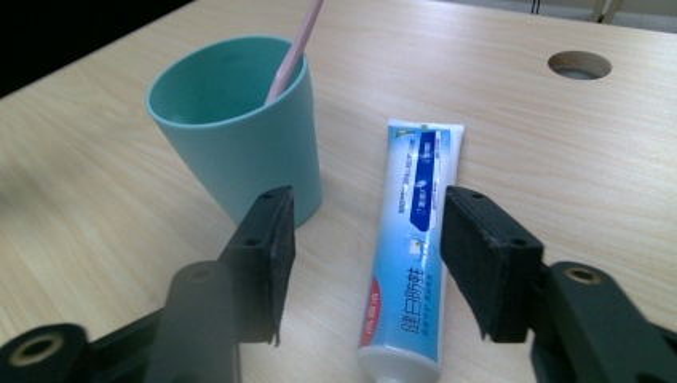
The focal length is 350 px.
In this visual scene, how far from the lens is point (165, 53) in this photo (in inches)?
17.43

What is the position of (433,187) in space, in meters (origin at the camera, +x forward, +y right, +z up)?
(0.209, 0.058, 0.002)

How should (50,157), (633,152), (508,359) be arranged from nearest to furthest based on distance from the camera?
1. (508,359)
2. (633,152)
3. (50,157)

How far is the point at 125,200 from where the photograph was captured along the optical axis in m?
0.28

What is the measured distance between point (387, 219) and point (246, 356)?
106 millimetres

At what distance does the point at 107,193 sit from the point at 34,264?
68 mm

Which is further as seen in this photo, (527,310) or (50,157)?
(50,157)

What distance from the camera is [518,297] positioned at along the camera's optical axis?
7.1 centimetres

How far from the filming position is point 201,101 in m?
0.22

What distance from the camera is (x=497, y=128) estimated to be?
0.890ft

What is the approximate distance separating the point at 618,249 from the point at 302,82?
7.80 inches

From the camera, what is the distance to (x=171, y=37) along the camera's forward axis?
47.2cm

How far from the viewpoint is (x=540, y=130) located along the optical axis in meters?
0.26

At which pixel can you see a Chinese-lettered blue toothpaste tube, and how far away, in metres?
[414, 232], 0.184 metres

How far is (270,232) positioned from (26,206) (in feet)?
1.07

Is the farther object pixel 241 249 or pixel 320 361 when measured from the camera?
pixel 320 361

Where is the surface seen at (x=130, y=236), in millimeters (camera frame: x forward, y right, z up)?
(250, -150, -33)

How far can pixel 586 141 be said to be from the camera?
25.0 cm
